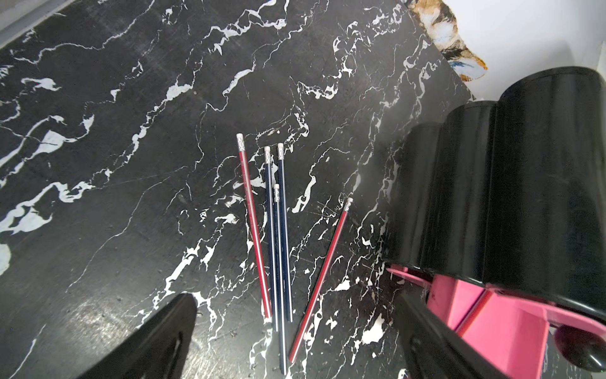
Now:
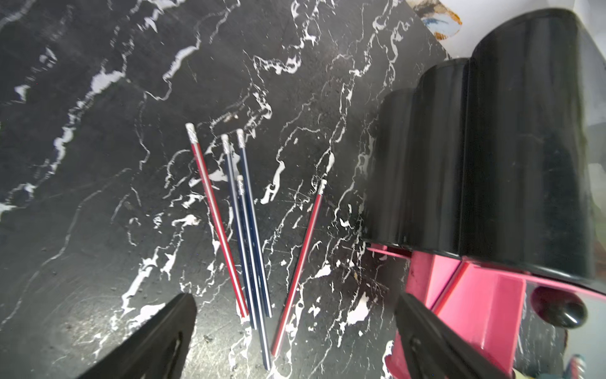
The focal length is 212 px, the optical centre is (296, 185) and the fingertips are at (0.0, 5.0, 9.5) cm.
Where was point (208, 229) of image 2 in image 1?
[244, 229]
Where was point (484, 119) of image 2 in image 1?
[511, 158]
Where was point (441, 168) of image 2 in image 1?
[466, 198]
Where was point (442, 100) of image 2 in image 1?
[470, 136]
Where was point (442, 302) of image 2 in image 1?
[462, 331]
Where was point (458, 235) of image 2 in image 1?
[482, 263]
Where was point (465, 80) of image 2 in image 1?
[492, 121]
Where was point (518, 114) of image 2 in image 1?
[543, 156]
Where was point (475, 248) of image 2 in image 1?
[499, 276]
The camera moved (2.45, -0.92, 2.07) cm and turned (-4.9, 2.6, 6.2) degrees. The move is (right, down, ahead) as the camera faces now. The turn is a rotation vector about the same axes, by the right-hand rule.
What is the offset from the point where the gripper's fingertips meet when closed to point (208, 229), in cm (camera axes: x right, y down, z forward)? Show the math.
Match in image 1: (244, 229)
Lens distortion: small
With the camera's turn undone = (244, 229) rotated by (4.9, -2.6, -6.2) degrees = (239, 217)
Disparity in x = 239 - 208 = 31 px
Pixels from centre = 239 - 296 = -57 px
Depth = (focal length * move right - pixels from centre * move ahead) / disparity = (212 * 2.45 - (-57) * 2.07) / 31 = (519.4 - (-117.99)) / 31 = 637.39 / 31 = 20.6 cm
Right of the camera ≈ -8.5 cm
Down from the camera ≈ 4.0 cm
From the fingertips = (right, down, depth) - fingertips = (-8.5, 4.0, 20.6) - (0.0, 5.0, 9.5) = (-8.5, -1.0, 11.1) cm
Between the fingers? no
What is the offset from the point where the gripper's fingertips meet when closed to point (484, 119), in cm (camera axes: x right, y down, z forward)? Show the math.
Match in image 1: (511, 158)
Lens distortion: small
With the camera's turn undone = (511, 158) rotated by (4.9, -2.6, -6.2) degrees = (491, 119)
Disparity in x = 491 - 484 = 7 px, too small to triangulate
Depth ≈ 16.6 cm
Right of the camera ≈ 14.8 cm
Down from the camera ≈ -4.8 cm
From the fingertips = (right, down, depth) - fingertips = (14.8, -4.8, 16.6) - (0.0, 5.0, 9.5) = (14.8, -9.8, 7.1) cm
Between the fingers? no
